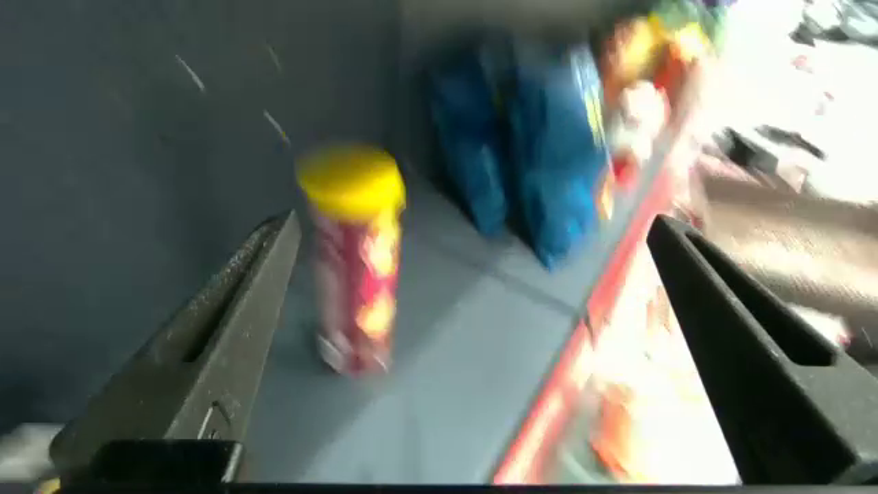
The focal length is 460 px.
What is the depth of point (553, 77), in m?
0.45
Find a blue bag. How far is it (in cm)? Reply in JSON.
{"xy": [563, 177], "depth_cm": 47.6}
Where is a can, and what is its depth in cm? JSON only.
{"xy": [349, 176], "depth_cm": 27.7}
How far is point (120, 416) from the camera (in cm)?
6.8
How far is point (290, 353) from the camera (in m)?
0.41
